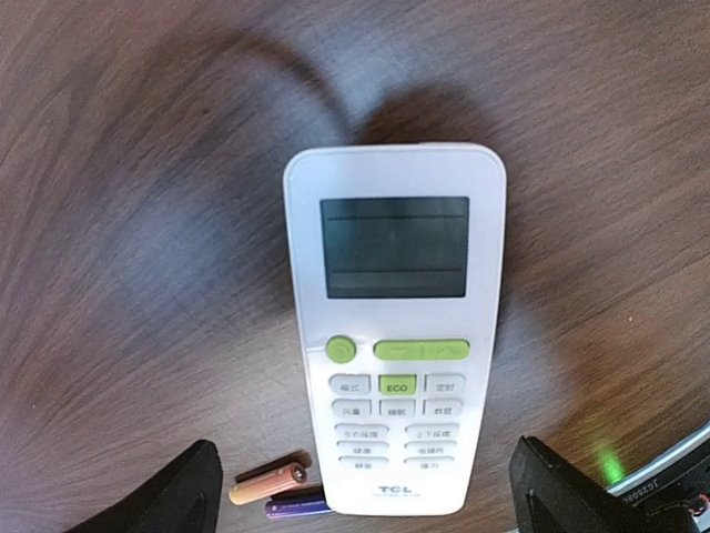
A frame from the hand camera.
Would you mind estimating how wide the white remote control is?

2.1 inches

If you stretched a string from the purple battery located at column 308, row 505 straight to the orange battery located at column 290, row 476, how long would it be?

0.9 inches

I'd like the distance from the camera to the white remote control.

3.6 inches

